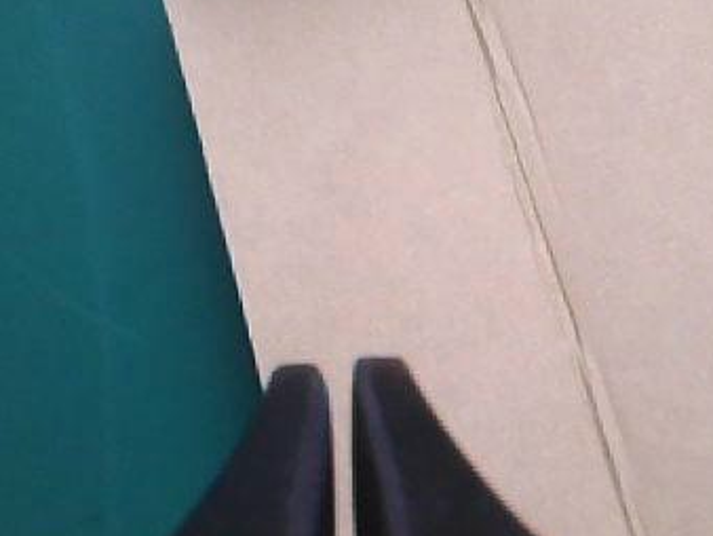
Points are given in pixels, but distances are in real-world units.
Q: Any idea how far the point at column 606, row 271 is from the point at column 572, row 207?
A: 2.3 cm.
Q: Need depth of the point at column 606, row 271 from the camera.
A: 34.2 cm.
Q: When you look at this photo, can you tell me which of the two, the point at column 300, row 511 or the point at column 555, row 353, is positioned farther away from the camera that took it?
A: The point at column 555, row 353.
